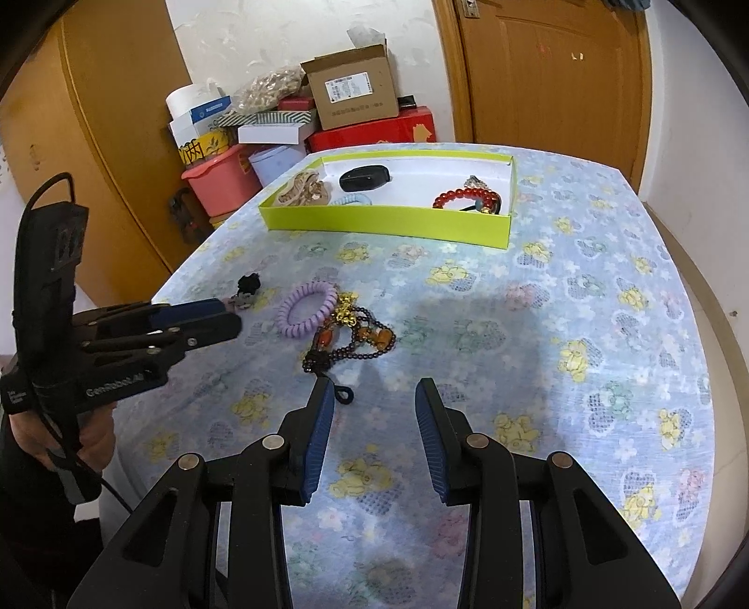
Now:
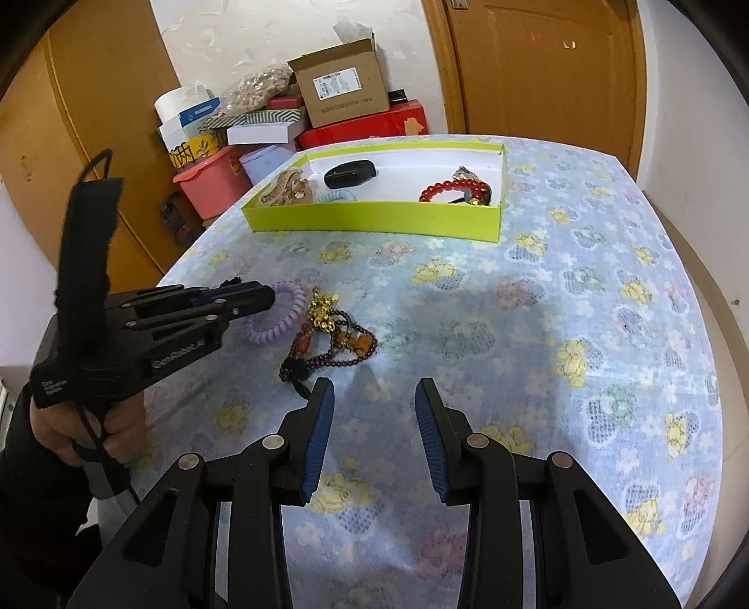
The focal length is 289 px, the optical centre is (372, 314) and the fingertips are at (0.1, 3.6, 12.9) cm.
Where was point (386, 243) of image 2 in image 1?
[402, 246]
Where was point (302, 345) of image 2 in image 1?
[325, 338]
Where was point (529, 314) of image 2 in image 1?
[535, 315]
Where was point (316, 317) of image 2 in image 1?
[338, 312]
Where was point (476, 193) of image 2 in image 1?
[487, 202]
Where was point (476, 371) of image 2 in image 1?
[488, 366]
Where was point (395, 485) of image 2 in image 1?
[415, 469]
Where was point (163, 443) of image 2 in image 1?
[180, 432]
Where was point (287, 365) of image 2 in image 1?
[310, 357]
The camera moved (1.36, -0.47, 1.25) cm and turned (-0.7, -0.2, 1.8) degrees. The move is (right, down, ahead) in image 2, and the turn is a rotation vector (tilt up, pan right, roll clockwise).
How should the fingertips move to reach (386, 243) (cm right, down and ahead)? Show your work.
In image 1: (402, 246)
Lens distortion: small
Without the rotation = (402, 246) rotated by (0.7, 0.2, -1.8) degrees = (401, 241)
Disparity in x = 401 - 386 = 15 px
Pixels from centre = 401 - 372 = 29 px
Depth = (focal length * move right - pixels from centre * move ahead) / disparity = (289 * 1.36 - 29 * 1.25) / 15 = (393.04 - 36.25) / 15 = 356.79 / 15 = 23.8 cm
Right of the camera ≈ 1.2 cm
Down from the camera ≈ -6.0 cm
Offset = (right, down, depth) - fingertips = (1.2, -6.0, 23.8) - (0.1, 3.6, 12.9) = (1.1, -9.6, 10.9) cm
Between the fingers? no
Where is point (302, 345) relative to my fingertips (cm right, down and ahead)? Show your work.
In image 1: (325, 338)
Lens distortion: small
Without the rotation = (325, 338) rotated by (0.7, 0.2, -1.8) degrees = (327, 336)
Disparity in x = 327 - 302 = 25 px
Pixels from centre = 327 - 372 = -45 px
Depth = (focal length * move right - pixels from centre * move ahead) / disparity = (289 * 1.36 - (-45) * 1.25) / 25 = (393.04 - (-56.25)) / 25 = 449.29 / 25 = 18.0 cm
Right of the camera = (x - centre x) * depth / focal length = (302 - 372) * 18.0 / 289 = -4.4 cm
Down from the camera = (y - centre y) * depth / focal length = (345 - 314) * 18.0 / 289 = 1.9 cm
Offset = (right, down, depth) - fingertips = (-4.4, 1.9, 18.0) - (0.1, 3.6, 12.9) = (-4.5, -1.7, 5.1) cm
Between the fingers? no
